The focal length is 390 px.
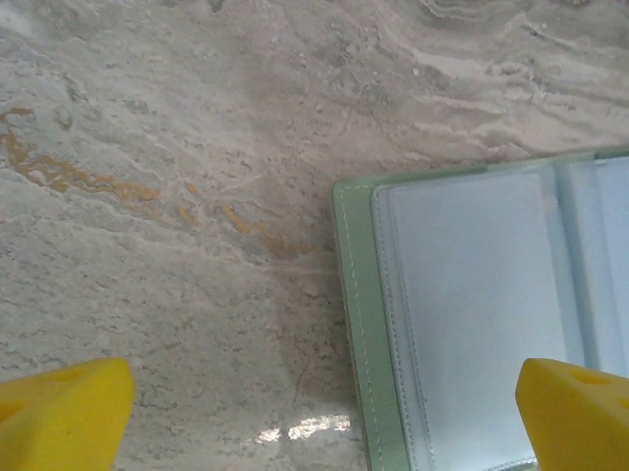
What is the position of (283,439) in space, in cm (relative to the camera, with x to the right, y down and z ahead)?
(-1.2, 6.8, 12.9)

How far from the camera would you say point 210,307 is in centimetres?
12.8

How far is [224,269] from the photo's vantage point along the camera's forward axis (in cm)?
12.9

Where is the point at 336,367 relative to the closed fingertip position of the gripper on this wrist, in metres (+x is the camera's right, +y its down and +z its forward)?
(0.005, 0.010, 0.038)

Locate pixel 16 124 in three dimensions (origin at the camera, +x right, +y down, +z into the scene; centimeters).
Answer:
(-9.9, -3.7, 12.5)

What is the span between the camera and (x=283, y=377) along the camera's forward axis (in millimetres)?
129

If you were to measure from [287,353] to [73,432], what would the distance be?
68 mm

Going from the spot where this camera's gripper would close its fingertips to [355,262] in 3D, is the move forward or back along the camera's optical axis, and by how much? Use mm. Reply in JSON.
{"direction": "forward", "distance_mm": 32}

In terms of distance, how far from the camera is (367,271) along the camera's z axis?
125mm

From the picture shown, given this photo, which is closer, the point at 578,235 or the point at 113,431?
the point at 113,431

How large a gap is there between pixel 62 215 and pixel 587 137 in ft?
0.615

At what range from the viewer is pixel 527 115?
141mm

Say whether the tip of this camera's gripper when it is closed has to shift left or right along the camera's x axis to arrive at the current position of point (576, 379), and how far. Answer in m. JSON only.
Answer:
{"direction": "right", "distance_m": 0.051}

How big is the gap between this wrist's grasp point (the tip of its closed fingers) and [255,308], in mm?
44

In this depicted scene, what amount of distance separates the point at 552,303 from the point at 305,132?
0.353 ft

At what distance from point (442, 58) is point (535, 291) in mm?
91

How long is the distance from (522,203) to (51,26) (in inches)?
6.79

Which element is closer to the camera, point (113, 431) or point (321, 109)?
point (113, 431)

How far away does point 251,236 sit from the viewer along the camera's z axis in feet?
0.427

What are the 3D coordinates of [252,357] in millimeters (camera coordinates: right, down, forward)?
(-22, 41, 129)

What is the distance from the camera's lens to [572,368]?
0.082 meters

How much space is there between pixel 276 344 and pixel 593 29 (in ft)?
0.541

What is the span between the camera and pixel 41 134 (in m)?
0.125

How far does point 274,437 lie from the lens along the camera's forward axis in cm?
12.9
